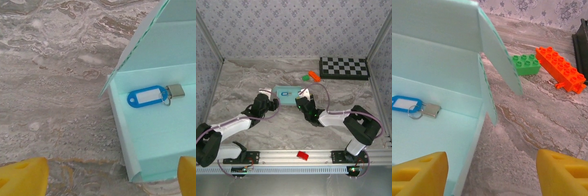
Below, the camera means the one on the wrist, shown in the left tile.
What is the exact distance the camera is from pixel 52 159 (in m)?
0.19

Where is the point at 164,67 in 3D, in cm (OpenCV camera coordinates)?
(7.2, -3.3, 19.7)

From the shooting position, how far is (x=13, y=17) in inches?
11.87

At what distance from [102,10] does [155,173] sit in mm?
266

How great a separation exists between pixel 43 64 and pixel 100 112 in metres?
0.10

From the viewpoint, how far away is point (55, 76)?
0.24 m

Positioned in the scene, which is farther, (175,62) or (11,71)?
(11,71)

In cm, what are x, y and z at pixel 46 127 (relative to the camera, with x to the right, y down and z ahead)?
(-5.6, 3.2, 20.8)

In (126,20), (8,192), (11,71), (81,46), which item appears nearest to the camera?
(8,192)

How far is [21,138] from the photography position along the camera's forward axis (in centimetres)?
20.2

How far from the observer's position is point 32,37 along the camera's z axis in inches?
10.98

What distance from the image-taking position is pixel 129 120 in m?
0.21

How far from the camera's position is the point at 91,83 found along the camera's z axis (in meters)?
0.24

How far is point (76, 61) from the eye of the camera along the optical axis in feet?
0.84

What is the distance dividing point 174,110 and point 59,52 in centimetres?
17.2

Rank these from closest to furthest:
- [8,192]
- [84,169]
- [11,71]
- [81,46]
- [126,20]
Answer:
1. [8,192]
2. [84,169]
3. [11,71]
4. [81,46]
5. [126,20]

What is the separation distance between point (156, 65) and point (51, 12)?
0.21m

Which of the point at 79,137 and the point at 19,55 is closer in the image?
the point at 79,137

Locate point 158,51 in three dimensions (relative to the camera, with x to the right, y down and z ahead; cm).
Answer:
(5.1, -3.9, 15.3)

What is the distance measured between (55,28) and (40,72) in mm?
86

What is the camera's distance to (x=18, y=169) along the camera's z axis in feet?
0.26

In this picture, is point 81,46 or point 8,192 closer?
point 8,192

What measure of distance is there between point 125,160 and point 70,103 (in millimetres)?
93
